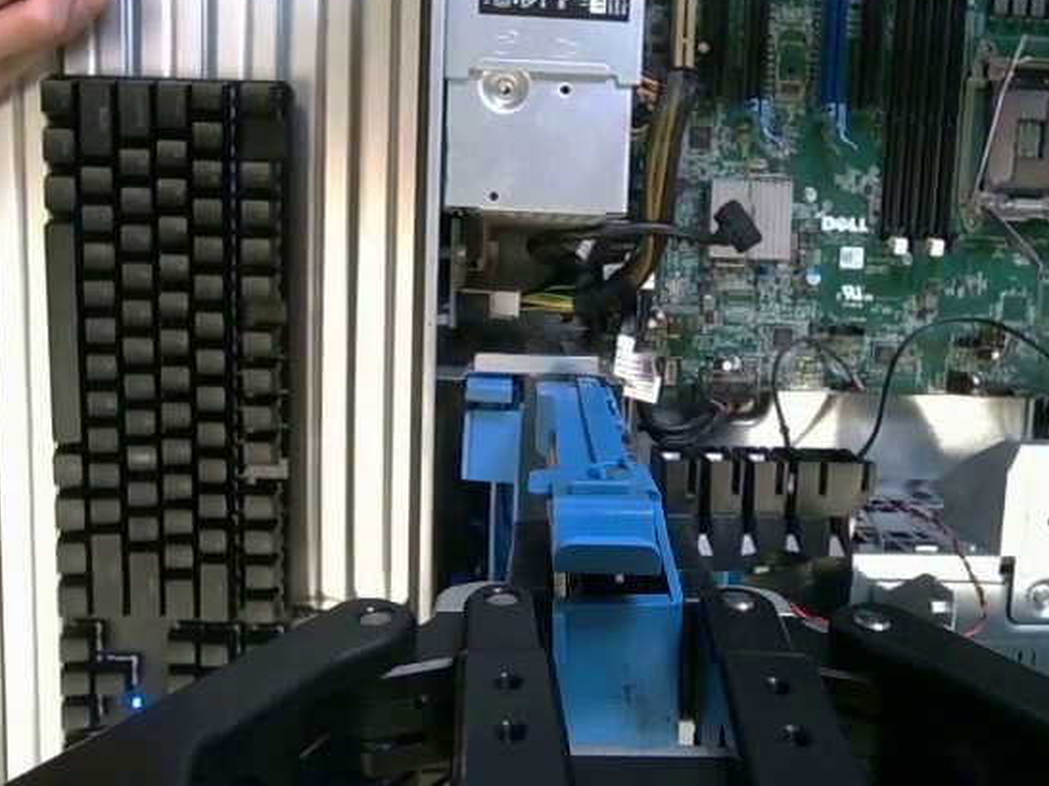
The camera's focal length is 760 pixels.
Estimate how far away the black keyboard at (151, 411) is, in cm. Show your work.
Actual size ≈ 12.3 cm
Endpoints: (52, 411), (286, 411)
Apparent size = 286 − 52 = 234 px
Distance = focal length × actual size ÷ apparent size = 760 × 12.3 ÷ 234 = 39.9 cm
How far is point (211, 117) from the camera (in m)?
0.381
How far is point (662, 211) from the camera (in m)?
0.326
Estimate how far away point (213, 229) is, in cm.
38.5
